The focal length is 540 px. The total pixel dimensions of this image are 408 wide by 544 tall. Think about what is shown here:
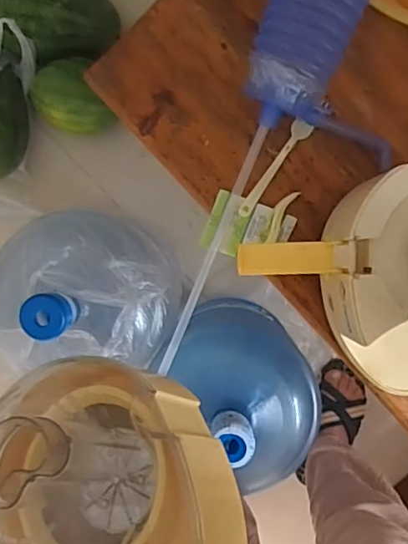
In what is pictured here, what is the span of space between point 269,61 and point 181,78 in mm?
109

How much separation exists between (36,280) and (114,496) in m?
0.391

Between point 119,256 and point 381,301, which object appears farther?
point 119,256

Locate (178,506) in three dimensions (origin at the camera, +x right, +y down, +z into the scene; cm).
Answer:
(-1.5, 14.0, 30.9)

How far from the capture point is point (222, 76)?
0.572 metres

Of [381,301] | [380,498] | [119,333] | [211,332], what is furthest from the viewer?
[211,332]

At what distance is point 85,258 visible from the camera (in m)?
0.710

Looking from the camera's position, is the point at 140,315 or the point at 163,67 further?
the point at 140,315

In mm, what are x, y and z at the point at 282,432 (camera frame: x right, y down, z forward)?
(108, 223, 730)

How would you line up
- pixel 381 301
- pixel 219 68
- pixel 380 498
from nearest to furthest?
pixel 381 301, pixel 219 68, pixel 380 498

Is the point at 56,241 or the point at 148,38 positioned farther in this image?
the point at 56,241

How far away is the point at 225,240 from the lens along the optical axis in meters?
0.572

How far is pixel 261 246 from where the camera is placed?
0.495 meters

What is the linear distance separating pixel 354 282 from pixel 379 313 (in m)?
0.031

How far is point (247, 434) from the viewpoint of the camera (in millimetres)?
638

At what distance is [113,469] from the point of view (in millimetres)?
388

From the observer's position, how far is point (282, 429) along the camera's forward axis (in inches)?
28.69

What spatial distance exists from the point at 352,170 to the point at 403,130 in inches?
2.64

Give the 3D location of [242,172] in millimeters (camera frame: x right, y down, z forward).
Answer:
(39, -100, 554)

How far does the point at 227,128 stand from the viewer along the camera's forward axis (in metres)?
0.577

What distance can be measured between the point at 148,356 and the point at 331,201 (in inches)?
13.66

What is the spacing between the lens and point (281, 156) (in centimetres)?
56.6

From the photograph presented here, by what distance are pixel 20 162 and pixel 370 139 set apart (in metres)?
0.715
